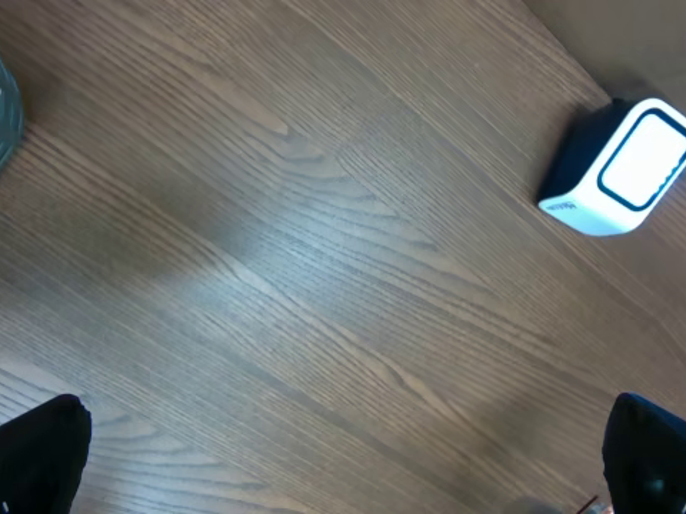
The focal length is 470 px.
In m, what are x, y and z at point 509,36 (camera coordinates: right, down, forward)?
(0.169, -0.225, 0.473)

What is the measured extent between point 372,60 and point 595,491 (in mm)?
564

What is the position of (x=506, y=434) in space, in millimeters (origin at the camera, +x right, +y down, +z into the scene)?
(182, 199, 519)

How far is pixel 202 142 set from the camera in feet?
1.286

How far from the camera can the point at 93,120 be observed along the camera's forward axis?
0.365 meters

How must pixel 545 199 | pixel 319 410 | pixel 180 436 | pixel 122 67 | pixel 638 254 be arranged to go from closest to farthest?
pixel 122 67
pixel 180 436
pixel 319 410
pixel 545 199
pixel 638 254

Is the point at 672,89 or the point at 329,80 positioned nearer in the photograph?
the point at 329,80

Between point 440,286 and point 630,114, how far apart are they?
23.2 cm

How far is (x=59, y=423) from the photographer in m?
0.083

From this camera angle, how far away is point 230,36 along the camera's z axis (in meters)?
0.391

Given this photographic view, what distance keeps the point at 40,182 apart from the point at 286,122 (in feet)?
0.671

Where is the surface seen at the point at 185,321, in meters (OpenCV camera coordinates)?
(-0.138, 0.057, 0.402)

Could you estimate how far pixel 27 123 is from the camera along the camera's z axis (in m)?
0.352

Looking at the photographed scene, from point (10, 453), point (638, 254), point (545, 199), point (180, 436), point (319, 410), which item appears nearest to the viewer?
point (10, 453)

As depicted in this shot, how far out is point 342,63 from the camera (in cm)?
42.3

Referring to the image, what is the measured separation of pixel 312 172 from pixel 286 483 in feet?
0.978

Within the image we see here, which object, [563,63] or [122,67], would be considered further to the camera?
[563,63]

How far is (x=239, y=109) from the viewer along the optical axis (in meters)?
0.399

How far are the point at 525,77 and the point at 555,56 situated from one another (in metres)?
0.045

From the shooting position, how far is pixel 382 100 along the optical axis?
437mm

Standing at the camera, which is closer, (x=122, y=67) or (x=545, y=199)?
(x=122, y=67)

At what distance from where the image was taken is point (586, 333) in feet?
1.768

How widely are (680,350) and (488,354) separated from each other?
11.27 inches
